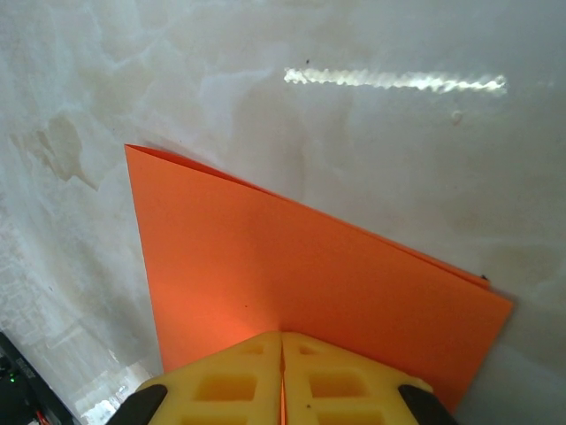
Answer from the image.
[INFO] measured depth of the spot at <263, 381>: 65 mm
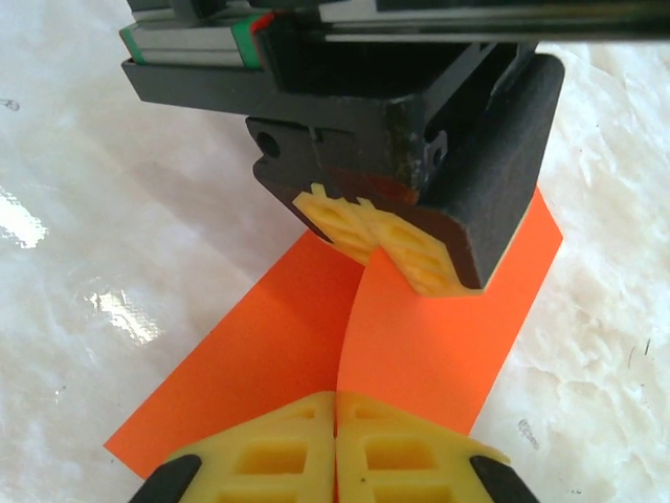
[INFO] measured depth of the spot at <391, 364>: 119 mm
